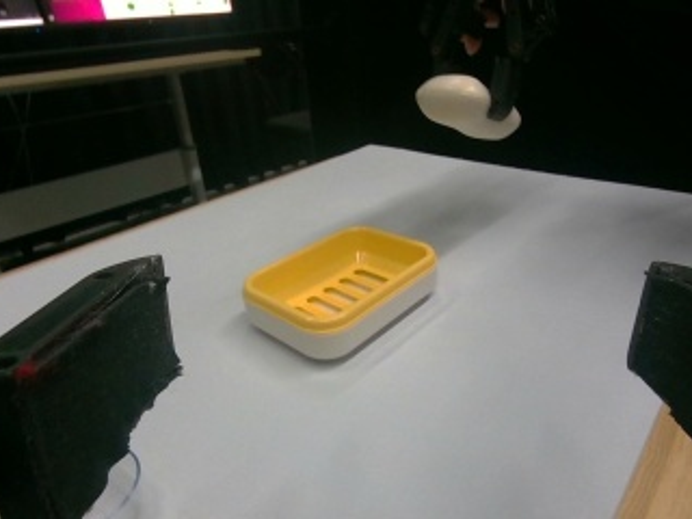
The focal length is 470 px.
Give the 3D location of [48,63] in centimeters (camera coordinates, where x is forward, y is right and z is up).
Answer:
(111.2, -69.8, 46.0)

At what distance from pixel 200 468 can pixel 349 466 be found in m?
0.075

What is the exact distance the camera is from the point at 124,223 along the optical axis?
7.265 ft

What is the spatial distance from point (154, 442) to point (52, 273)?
0.271m

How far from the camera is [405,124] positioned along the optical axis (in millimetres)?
1036

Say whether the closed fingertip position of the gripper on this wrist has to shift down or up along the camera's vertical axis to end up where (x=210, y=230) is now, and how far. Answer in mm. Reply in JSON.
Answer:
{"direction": "up", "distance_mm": 39}

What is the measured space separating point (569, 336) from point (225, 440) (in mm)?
224

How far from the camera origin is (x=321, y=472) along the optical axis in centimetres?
22.9

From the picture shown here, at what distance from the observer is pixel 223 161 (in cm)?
235.2

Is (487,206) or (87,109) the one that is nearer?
(487,206)

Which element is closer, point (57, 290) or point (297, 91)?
point (57, 290)

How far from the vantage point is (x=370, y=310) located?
299mm

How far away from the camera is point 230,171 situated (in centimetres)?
239.5

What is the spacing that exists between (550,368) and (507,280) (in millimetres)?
107

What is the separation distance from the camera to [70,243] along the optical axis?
207.2cm

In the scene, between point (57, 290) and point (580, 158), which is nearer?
point (57, 290)

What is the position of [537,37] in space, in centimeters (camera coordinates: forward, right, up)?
(31.2, 12.9, 15.0)

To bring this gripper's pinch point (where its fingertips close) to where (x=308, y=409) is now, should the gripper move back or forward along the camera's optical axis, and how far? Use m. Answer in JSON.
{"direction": "forward", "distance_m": 0.153}

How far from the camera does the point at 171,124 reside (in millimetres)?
2072

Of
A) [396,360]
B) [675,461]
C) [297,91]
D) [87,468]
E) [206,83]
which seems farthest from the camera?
[297,91]

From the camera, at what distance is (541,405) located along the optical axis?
25.6 centimetres

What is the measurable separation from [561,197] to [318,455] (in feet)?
1.375

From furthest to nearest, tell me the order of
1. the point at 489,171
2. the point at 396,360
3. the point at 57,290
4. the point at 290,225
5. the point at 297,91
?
the point at 297,91, the point at 489,171, the point at 290,225, the point at 57,290, the point at 396,360

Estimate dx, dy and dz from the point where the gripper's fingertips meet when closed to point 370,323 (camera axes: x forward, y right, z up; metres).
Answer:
(0.190, 0.004, -0.034)

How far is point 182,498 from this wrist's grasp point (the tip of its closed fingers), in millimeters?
176

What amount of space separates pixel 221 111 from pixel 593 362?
7.401ft

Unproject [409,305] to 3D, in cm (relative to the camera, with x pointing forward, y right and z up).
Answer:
(33.3, 4.6, -3.3)
